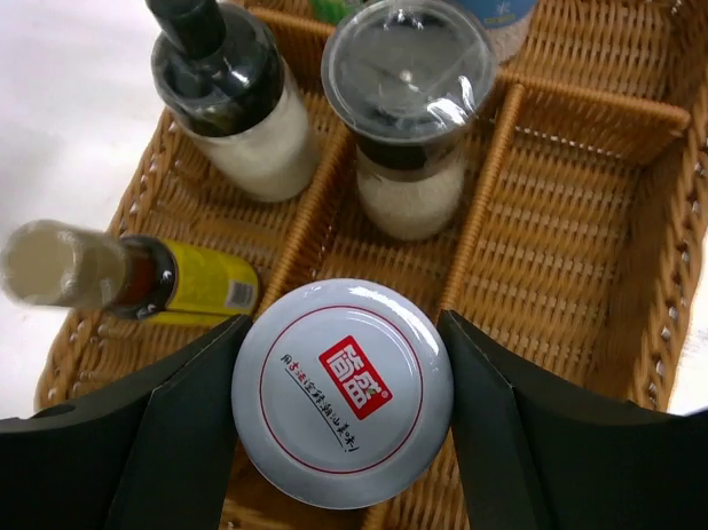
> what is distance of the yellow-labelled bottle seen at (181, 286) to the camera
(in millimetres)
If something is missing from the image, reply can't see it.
193
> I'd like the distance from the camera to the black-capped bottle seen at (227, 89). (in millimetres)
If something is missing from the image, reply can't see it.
195
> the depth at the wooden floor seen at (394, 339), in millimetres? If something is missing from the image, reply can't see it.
can't see it
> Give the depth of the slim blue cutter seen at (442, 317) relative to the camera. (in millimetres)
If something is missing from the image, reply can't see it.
can't see it
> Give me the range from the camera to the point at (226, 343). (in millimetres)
119
